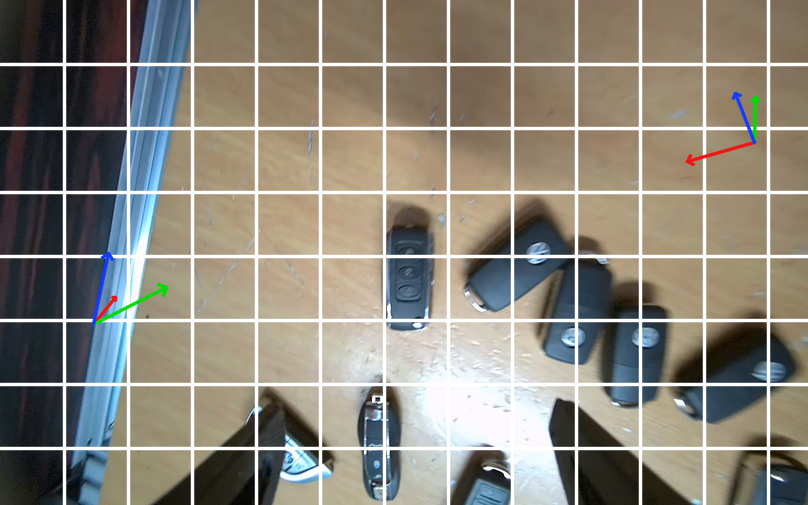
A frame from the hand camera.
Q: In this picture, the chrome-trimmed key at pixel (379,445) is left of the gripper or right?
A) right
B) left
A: B
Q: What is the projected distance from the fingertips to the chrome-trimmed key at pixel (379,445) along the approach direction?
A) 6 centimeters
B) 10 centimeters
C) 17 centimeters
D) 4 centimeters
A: A
